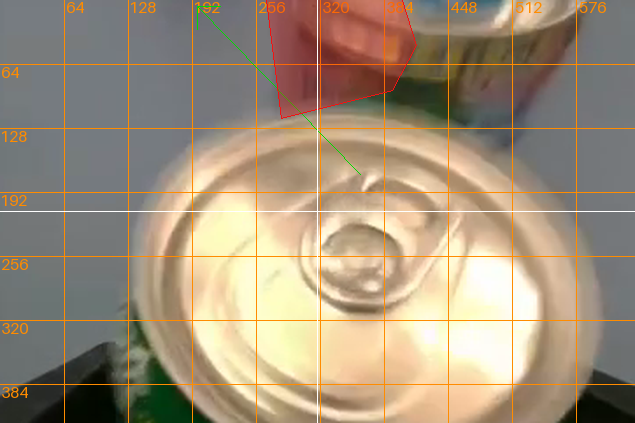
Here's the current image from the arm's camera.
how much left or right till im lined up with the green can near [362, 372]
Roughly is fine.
right: 2 millimeters
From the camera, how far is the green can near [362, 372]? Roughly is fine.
67 millimeters
